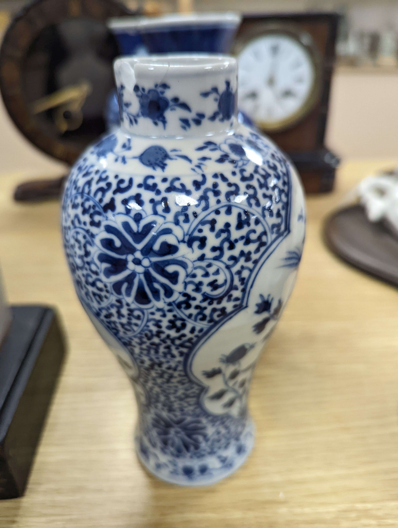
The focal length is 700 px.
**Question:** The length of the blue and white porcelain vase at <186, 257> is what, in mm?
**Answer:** 229

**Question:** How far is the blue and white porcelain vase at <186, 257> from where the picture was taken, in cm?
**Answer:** 36.3

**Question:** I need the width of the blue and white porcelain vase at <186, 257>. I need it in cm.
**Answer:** 12.5

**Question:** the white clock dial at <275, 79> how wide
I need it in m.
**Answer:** 0.101

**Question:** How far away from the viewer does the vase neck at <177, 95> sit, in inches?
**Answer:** 14.6

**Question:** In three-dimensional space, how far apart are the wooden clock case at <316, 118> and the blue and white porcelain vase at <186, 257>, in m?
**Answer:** 0.465

